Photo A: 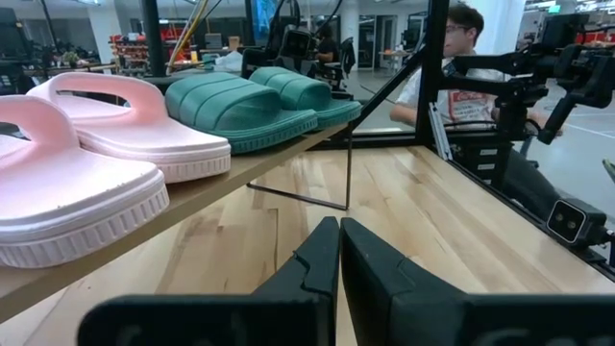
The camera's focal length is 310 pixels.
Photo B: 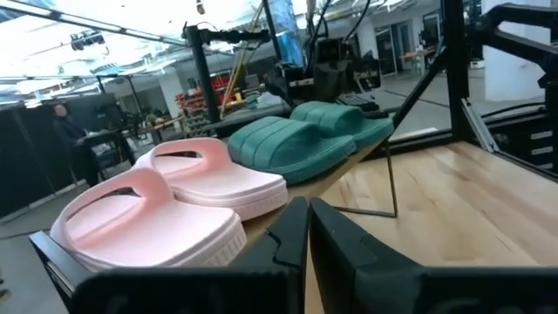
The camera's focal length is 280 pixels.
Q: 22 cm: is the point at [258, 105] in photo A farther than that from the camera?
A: Yes.
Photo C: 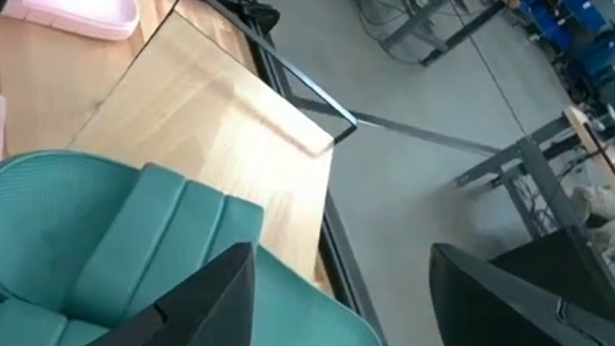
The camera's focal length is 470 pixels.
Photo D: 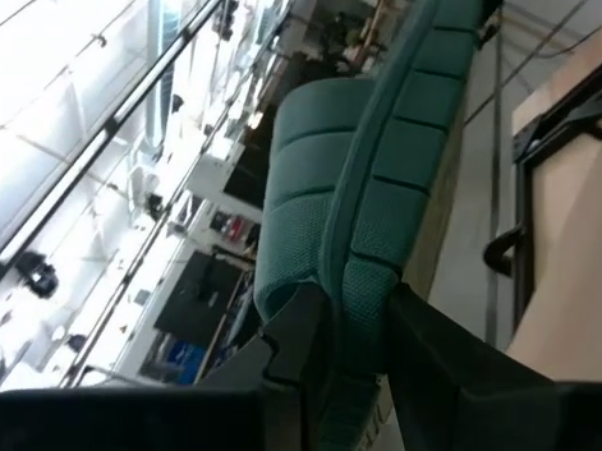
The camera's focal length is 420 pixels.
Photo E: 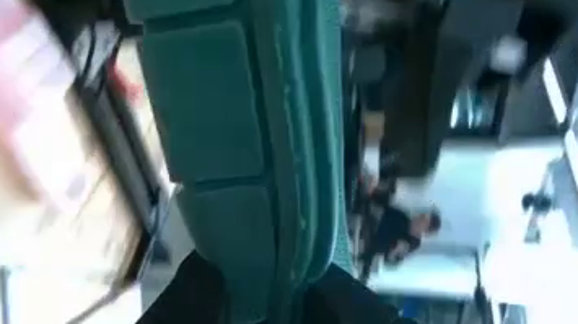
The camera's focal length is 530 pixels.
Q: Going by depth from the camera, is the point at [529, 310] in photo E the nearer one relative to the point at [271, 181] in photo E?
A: No.
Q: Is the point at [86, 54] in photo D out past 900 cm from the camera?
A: No.
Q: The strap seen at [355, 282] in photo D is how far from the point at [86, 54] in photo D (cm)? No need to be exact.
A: Roughly 433 cm in a straight line.
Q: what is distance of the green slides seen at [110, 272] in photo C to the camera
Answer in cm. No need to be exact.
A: 21 cm, roughly.
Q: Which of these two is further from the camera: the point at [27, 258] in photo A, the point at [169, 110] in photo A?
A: The point at [169, 110] in photo A, by depth.
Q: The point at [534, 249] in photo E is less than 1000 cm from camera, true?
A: Yes.
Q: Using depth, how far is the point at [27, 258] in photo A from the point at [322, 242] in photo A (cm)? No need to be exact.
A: Straight line: 17 cm.
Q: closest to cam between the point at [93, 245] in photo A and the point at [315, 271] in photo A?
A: The point at [315, 271] in photo A is in front.
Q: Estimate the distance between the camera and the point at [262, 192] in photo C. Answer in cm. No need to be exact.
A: Depth: 38 cm.
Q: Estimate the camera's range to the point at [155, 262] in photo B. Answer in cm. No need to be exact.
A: Somewhere near 19 cm.
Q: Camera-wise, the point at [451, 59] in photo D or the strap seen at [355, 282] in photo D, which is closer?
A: The strap seen at [355, 282] in photo D, it seems.
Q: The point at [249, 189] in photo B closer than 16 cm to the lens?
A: No.
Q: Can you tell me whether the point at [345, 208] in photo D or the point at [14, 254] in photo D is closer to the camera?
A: The point at [345, 208] in photo D is in front.
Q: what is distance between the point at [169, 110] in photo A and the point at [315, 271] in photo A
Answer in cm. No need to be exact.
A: The distance is about 35 cm.
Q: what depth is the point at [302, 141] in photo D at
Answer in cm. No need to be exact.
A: About 12 cm from the camera.
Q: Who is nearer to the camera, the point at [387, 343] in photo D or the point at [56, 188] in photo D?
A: It's the point at [387, 343] in photo D.
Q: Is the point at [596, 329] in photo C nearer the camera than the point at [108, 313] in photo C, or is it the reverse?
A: The point at [596, 329] in photo C is nearer.
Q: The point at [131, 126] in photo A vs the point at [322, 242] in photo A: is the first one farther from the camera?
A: Yes.
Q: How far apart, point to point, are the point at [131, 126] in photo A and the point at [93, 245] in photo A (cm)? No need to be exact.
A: 17 cm or so.
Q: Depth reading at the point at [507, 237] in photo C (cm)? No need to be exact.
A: I'd say 326 cm.
